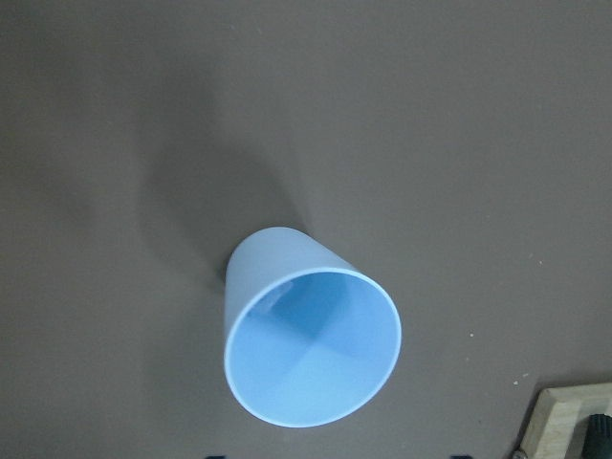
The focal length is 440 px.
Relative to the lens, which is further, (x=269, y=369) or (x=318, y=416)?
(x=269, y=369)

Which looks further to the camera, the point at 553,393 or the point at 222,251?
the point at 553,393

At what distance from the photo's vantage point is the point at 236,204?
0.242 metres

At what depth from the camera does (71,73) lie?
0.201 metres

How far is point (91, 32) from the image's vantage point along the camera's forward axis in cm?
19.8

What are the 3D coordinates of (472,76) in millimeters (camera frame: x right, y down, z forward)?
(96, -90, 257)

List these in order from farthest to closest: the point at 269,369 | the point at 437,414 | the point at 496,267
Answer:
the point at 437,414
the point at 496,267
the point at 269,369

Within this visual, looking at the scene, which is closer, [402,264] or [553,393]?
[402,264]

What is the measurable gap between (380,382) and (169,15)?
194mm

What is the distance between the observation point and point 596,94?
0.285 meters

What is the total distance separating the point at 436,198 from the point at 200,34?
0.164m

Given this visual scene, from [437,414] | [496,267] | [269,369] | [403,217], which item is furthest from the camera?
[437,414]

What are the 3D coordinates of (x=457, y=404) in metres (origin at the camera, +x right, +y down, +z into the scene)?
(0.116, 0.133, 0.342)

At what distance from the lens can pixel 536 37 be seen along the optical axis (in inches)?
10.24

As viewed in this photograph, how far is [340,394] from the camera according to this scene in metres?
0.210

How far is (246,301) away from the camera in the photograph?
17.3 cm

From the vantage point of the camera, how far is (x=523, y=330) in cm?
33.5

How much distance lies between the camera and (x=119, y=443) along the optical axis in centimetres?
27.0

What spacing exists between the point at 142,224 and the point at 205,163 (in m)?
0.046

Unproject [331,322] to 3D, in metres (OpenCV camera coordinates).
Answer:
(0.014, 0.050, 0.243)

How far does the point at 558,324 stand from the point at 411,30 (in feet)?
0.825

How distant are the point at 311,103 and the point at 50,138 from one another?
12.8 cm

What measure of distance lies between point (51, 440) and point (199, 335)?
0.343 feet
